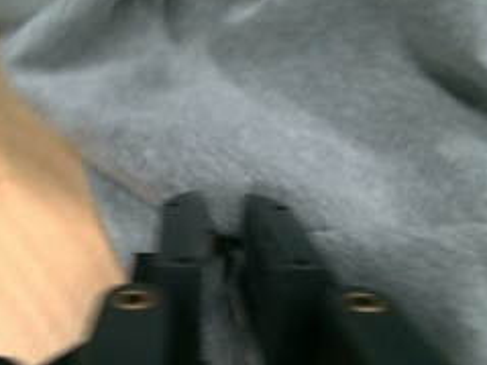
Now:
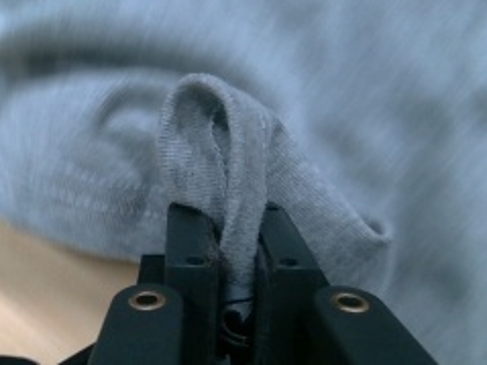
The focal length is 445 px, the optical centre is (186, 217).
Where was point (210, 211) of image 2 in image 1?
moved
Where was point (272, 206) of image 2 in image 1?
moved
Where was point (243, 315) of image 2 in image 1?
moved
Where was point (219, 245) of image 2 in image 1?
moved
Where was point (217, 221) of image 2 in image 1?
moved
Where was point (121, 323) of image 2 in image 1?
on the gripper
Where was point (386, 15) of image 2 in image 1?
out of view
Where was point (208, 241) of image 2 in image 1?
on the gripper
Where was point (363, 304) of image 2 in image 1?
on the gripper
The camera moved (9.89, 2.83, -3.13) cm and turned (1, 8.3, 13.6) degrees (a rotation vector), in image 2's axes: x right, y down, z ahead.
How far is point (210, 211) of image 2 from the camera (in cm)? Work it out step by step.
Same point in image 1: it moved, so can't triangulate
Depth: about 9.8 cm
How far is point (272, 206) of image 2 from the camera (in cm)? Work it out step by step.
Same point in image 1: it moved, so can't triangulate
Depth: about 10.5 cm
